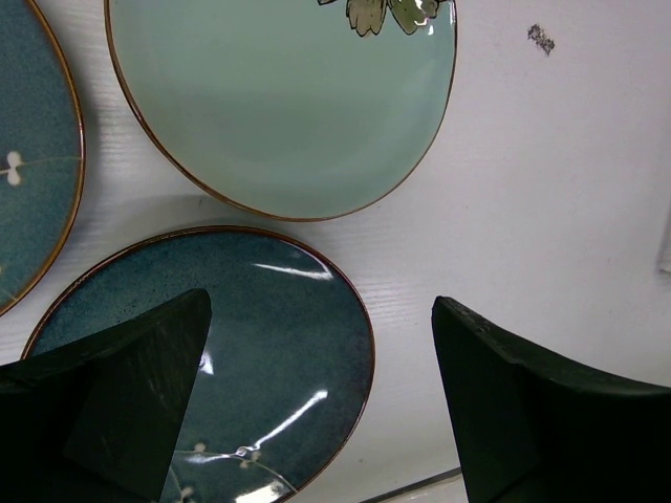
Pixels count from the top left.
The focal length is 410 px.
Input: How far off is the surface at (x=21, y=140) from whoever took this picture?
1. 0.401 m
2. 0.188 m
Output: 2
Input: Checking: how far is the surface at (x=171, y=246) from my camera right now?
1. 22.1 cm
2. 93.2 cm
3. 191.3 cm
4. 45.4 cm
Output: 1
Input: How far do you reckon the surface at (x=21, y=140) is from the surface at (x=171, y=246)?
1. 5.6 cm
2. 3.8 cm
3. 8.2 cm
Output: 3
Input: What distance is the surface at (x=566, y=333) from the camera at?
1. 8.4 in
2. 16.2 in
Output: 2
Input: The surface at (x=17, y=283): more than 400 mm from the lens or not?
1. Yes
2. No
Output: 2
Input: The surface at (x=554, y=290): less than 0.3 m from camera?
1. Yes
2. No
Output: 2
